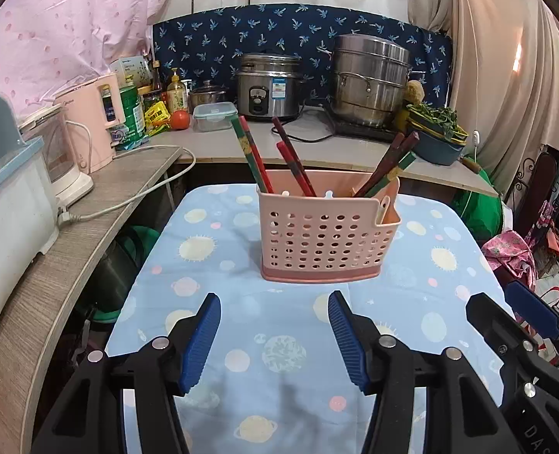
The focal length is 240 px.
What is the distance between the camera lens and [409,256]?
37.4cm

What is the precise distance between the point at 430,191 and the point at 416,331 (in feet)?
2.07

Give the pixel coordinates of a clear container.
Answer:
(215, 117)

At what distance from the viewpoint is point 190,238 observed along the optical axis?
15.83 inches

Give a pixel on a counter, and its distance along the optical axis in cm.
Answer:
[311,145], 64.8 cm

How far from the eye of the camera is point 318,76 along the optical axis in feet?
3.06

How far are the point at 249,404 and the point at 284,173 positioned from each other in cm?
27.9

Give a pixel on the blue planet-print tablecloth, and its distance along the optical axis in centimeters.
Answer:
[272,350], 25.6 centimeters

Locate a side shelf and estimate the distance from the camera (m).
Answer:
[80, 246], 0.279 m

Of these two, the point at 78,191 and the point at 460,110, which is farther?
the point at 460,110

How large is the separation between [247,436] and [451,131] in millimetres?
848

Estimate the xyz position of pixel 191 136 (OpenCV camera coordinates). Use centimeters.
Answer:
(-28.6, -30.0, 70.2)

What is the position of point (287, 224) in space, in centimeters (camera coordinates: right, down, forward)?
(0.9, -0.3, 27.3)

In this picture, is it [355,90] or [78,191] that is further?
[355,90]

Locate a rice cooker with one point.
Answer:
(269, 86)

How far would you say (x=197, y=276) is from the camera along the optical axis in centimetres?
33.7

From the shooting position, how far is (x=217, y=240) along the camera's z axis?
15.74 inches

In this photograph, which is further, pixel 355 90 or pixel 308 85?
pixel 308 85

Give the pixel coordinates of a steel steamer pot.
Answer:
(369,84)

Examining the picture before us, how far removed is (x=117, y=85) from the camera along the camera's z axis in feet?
1.38

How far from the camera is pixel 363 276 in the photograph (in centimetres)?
33.9

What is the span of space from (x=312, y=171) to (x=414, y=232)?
277mm

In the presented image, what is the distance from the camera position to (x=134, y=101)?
0.56 m
